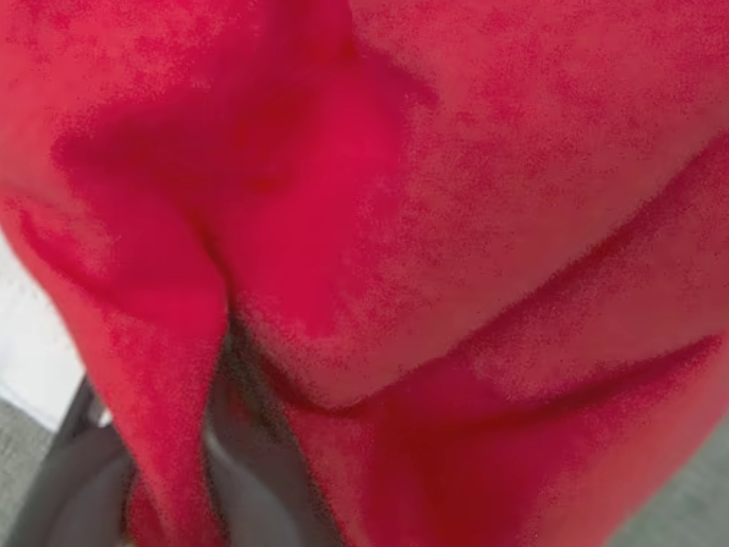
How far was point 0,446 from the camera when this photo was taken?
0.112 meters

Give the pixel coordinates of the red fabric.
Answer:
(399, 140)

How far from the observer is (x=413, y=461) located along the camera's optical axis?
0.107 m

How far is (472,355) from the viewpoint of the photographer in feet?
0.332

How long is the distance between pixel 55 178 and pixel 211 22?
25 mm

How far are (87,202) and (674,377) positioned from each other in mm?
80

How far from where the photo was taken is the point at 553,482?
0.103 metres

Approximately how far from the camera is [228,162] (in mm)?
87

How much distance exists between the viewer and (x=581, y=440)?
10.4 centimetres

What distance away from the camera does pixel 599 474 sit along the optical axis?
0.343 ft

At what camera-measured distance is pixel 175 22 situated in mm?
78

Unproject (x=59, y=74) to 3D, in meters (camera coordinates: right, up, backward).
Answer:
(-0.034, 0.023, -0.075)

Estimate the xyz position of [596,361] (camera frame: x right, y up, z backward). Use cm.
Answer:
(2.9, -1.1, -10.2)
